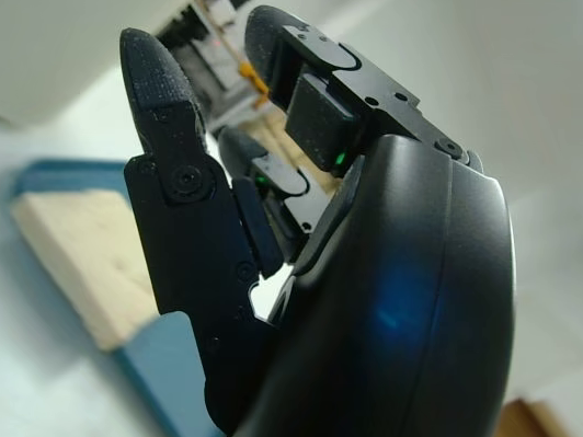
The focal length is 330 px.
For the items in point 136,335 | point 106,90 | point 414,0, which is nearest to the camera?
point 136,335

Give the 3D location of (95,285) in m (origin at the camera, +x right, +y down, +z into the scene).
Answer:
(-0.114, 0.039, 0.187)

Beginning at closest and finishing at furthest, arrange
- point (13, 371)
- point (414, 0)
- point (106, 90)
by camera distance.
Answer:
point (13, 371) → point (106, 90) → point (414, 0)

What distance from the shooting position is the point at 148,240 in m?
0.072

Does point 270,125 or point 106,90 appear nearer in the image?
point 106,90

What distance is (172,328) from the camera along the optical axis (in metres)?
0.250

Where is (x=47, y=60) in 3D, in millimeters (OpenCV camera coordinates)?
(-147, -95, 189)

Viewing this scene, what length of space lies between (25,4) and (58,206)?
11.1cm

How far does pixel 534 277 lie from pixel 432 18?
290.9 centimetres

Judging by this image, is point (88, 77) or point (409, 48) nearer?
point (88, 77)

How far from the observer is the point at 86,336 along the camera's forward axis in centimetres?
19.6

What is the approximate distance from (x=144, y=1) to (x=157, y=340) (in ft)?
0.721

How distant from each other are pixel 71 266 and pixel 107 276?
22 mm

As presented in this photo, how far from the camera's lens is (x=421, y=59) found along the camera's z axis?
11.270 feet

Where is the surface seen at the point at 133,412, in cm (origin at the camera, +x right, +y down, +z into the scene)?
(-9.8, 12.0, 20.1)

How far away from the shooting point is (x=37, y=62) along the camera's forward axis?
0.187 meters

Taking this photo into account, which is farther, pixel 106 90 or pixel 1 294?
pixel 106 90

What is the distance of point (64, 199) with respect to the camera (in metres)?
0.199

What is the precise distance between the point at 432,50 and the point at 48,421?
13.242 ft

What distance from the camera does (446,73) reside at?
3.465 metres

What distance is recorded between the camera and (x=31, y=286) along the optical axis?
18.1cm

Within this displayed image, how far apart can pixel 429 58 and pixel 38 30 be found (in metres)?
3.927

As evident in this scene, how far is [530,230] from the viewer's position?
11.916 feet
